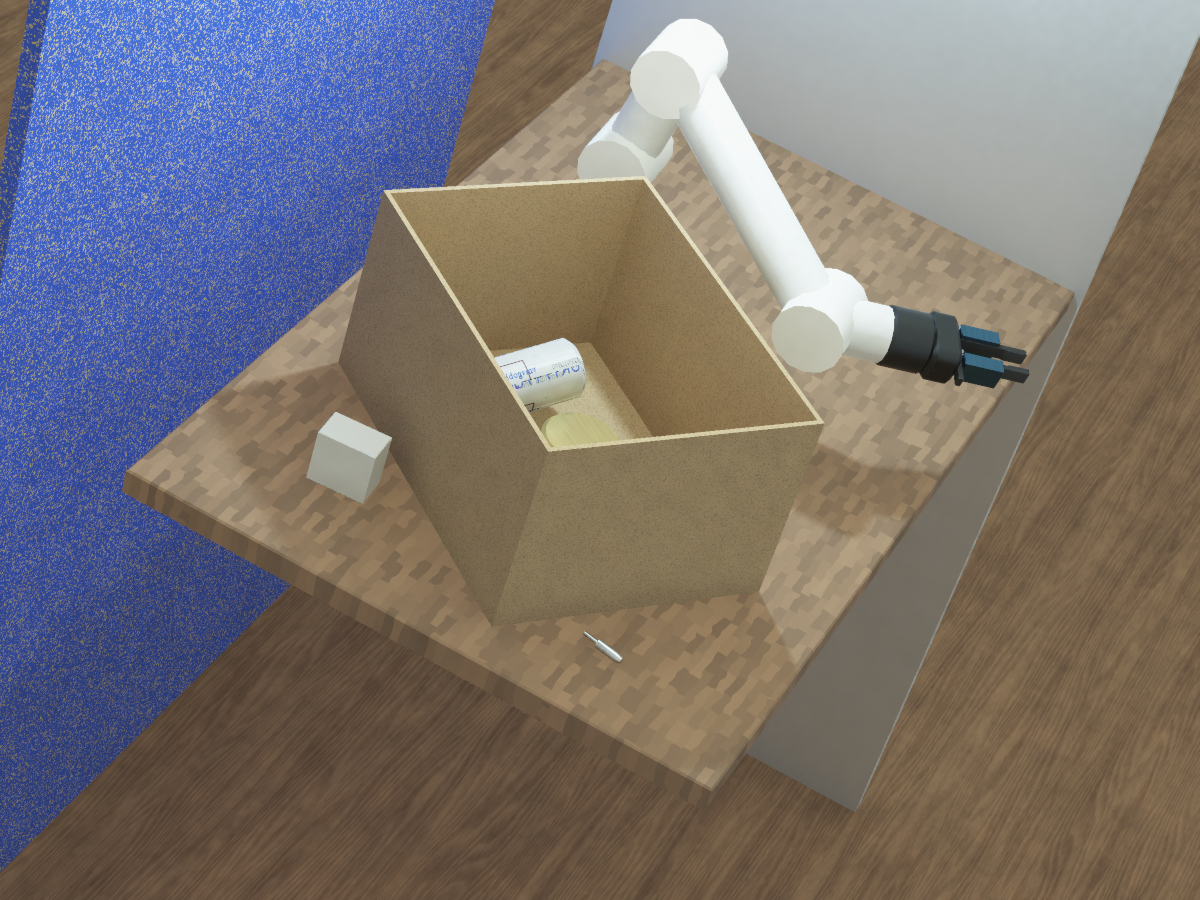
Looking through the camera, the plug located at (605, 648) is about 296 cm away.
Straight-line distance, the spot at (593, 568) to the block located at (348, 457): 27 cm.
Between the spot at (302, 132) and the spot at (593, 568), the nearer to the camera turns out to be the spot at (593, 568).
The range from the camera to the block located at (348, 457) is 302 cm.
